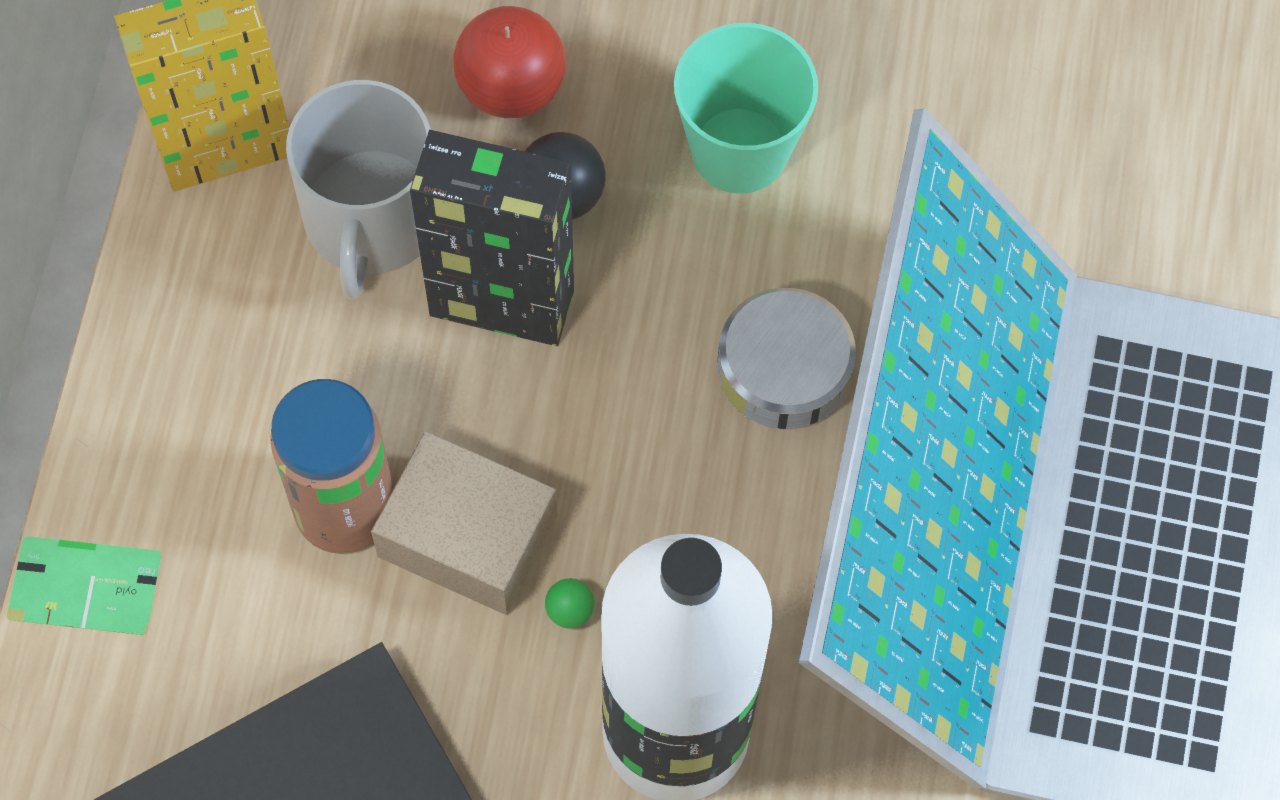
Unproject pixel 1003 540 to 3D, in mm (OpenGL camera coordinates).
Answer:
(218, -84, -1570)

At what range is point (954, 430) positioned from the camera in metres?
1.526

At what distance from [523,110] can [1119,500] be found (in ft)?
1.480

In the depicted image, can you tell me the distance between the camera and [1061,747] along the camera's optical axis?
61.02 inches

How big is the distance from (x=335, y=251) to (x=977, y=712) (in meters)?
0.493

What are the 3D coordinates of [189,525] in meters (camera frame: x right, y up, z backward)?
(-0.277, -0.077, -1.608)

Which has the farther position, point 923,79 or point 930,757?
point 923,79

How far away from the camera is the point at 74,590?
159.1cm

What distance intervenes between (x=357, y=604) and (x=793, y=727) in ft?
0.900

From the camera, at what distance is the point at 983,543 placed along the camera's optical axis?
1550 mm

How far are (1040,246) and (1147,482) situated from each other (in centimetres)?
16.0

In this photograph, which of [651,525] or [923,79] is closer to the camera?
[651,525]

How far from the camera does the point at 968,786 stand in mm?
1553

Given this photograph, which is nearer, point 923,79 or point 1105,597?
point 1105,597

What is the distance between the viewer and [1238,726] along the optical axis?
5.105 feet

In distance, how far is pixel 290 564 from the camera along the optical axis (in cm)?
160.0

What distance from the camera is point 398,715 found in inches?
60.24
